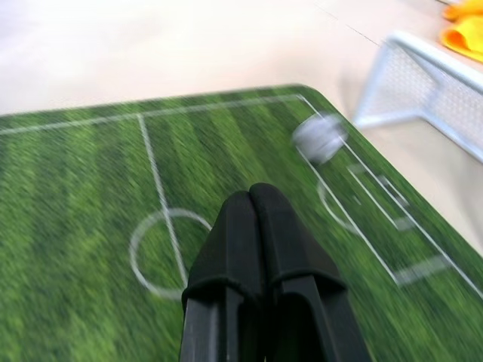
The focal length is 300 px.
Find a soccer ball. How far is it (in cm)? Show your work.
Location: (319, 137)
Edges: (306, 121), (336, 151)
Apparent size = sqrt((336 - 306)^2 + (151 - 121)^2) = 42 px
Real size: about 2.4 cm
Distance = focal length * real size / apparent size = 300 * 2.4 / 42 = 17.1 cm
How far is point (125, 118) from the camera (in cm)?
17.4
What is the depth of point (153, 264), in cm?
11.5
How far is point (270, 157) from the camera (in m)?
0.163
